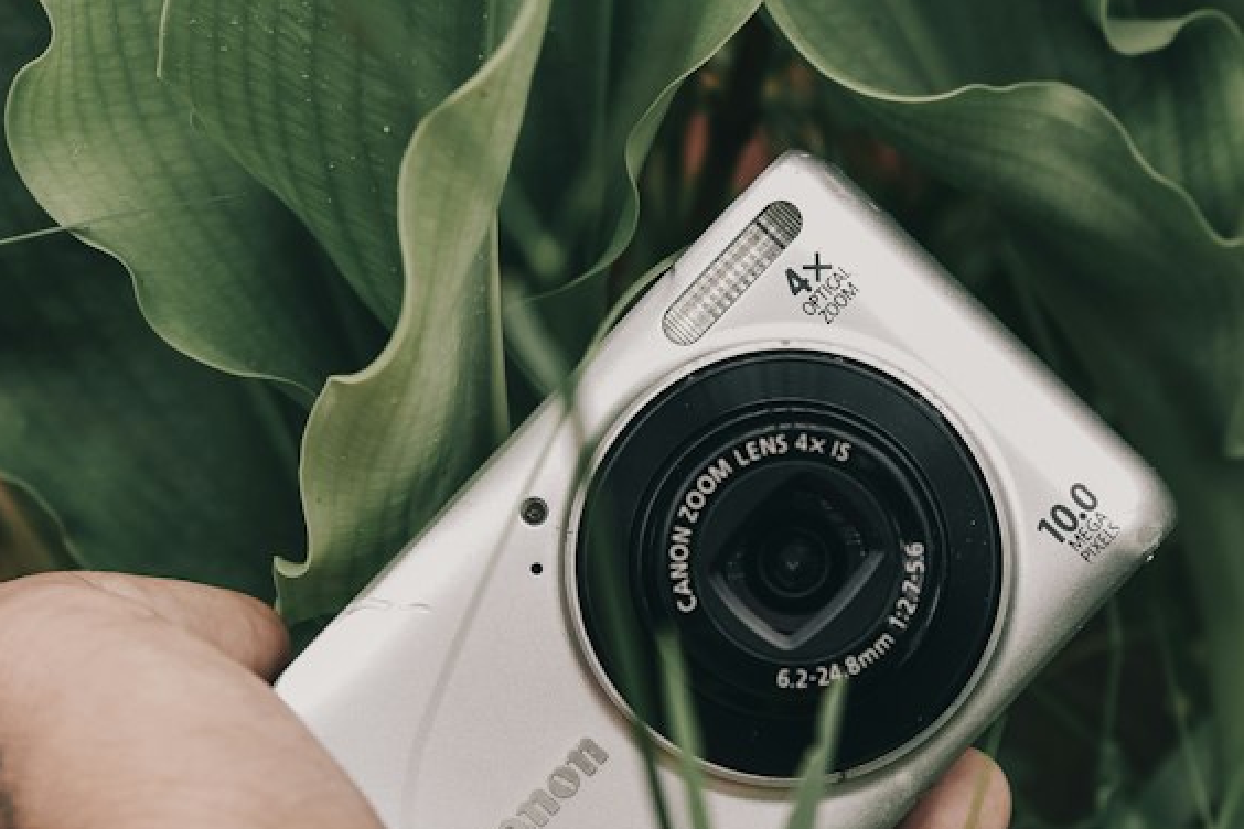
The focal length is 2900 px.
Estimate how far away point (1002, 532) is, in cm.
30.8
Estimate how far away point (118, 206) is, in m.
0.30
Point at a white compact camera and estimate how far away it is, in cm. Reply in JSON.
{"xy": [737, 558], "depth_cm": 30.7}
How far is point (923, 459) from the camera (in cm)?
30.6
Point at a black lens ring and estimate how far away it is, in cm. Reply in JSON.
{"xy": [724, 453], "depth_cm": 30.4}
